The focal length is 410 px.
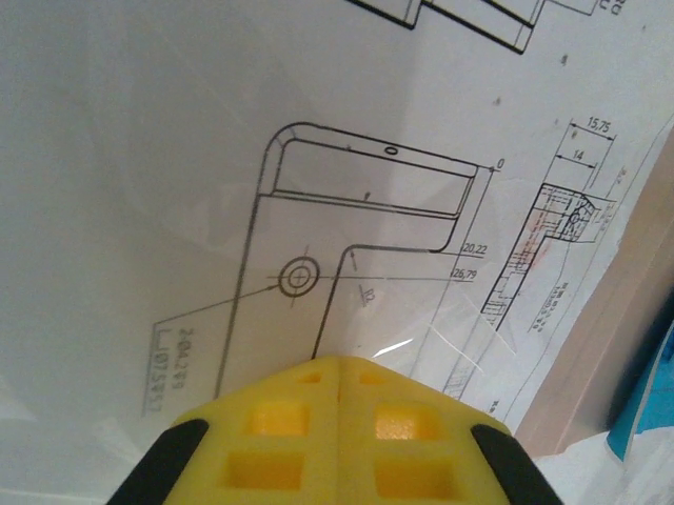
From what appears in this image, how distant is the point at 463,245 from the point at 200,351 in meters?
0.061

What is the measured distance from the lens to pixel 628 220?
0.127 m

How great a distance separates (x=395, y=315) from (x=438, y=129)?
0.136ft

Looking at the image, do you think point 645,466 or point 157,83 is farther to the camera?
point 645,466

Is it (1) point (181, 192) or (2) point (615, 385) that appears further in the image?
(2) point (615, 385)

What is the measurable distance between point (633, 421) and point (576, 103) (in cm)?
17.2

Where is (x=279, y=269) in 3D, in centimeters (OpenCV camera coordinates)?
(-1.0, 0.3, 7.4)

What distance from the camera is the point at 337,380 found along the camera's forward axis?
7.9 centimetres

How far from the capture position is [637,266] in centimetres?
14.6

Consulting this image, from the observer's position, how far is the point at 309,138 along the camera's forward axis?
0.217 feet

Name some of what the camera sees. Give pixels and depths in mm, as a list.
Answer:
- files (212, 158): 60 mm

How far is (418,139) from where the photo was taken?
76 millimetres

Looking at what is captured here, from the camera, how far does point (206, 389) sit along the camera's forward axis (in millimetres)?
78

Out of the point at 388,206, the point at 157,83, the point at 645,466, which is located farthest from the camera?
the point at 645,466

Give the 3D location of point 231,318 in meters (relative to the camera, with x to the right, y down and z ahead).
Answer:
(-0.019, 0.012, 0.074)

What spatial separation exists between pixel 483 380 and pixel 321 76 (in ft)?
0.344

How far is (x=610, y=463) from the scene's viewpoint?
0.261 m

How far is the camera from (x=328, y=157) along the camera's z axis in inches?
2.72
